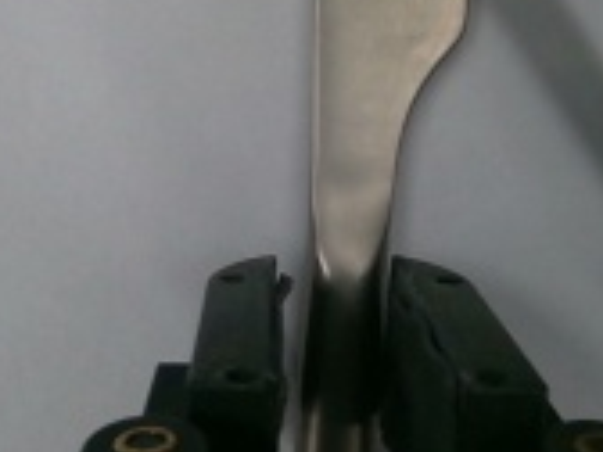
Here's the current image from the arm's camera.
the metal handle seen at x=339, y=371 distance from viewpoint - 0.090 metres.
pixel x=324, y=245 z-depth - 0.093 metres.
pixel x=568, y=224 vs pixel x=428, y=346 nearer - Pixel x=428, y=346.
pixel x=471, y=414 distance from viewpoint - 0.069 metres.
pixel x=579, y=367 distance from viewpoint - 0.112 metres.
